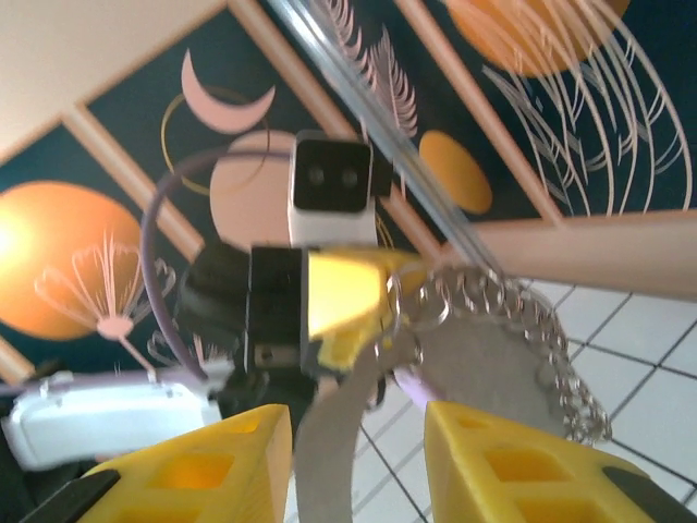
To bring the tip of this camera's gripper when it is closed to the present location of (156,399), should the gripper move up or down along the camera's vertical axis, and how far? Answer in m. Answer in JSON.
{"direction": "down", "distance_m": 0.066}

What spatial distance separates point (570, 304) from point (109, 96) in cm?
81.9

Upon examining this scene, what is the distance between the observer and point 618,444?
1.393 feet

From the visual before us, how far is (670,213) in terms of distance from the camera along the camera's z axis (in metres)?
0.473

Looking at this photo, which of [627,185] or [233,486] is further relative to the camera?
[627,185]

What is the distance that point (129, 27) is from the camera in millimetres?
722

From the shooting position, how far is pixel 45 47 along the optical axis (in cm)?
68.9

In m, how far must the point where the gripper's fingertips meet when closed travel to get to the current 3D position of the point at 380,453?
0.629

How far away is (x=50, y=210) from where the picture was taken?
70.7cm

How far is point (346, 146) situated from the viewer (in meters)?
0.230

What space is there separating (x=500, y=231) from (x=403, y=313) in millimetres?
699

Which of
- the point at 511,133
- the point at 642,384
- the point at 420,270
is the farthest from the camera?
the point at 511,133

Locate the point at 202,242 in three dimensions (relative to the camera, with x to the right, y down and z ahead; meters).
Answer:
(-0.265, -0.043, 0.779)

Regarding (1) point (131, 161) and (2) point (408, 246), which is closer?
(1) point (131, 161)

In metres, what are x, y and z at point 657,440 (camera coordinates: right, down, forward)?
(0.291, 0.164, 0.401)

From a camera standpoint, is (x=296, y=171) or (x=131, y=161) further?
(x=131, y=161)

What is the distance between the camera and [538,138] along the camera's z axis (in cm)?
55.5

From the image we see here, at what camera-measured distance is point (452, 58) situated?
57.5 cm

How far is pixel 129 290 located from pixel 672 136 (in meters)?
0.791

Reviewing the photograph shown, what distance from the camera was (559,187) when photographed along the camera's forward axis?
0.589m

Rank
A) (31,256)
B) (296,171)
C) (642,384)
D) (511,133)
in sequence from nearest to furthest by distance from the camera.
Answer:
(296,171) < (642,384) < (511,133) < (31,256)

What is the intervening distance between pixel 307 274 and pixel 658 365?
1.525ft

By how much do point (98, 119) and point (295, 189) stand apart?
0.660 metres

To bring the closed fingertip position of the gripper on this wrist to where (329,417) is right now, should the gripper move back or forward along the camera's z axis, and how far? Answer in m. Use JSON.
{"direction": "forward", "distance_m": 0.049}

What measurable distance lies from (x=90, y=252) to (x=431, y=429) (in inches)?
31.07

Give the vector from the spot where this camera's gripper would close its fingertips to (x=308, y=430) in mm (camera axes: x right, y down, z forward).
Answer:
(-15, 20, 48)

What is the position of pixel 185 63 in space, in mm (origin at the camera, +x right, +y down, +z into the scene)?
(-286, -355, 751)
